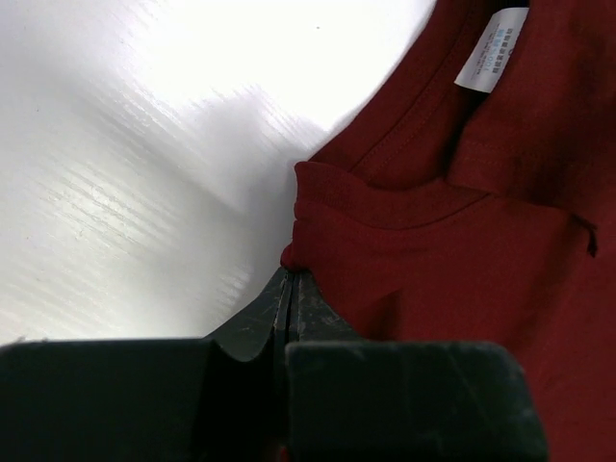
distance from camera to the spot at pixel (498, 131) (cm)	15.8
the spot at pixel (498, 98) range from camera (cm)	15.0
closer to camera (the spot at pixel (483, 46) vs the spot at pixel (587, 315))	spot at pixel (483, 46)
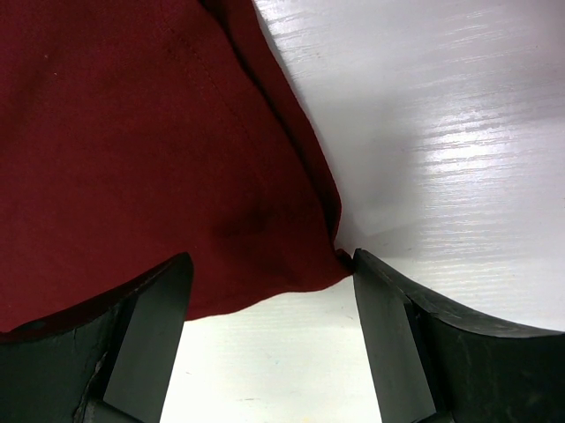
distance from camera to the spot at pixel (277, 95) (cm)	12.9
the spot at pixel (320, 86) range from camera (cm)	12.5
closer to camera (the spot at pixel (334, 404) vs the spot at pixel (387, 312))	spot at pixel (387, 312)
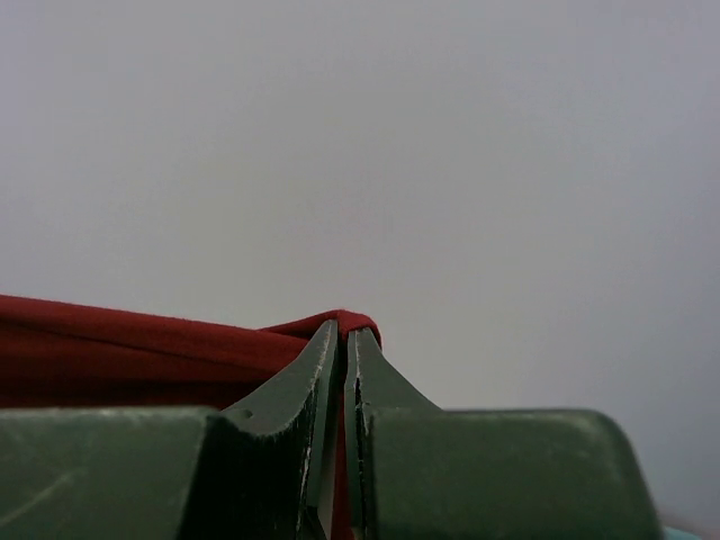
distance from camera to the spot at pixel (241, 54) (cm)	47.0
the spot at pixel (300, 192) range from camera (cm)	50.9
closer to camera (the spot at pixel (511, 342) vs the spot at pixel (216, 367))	spot at pixel (216, 367)
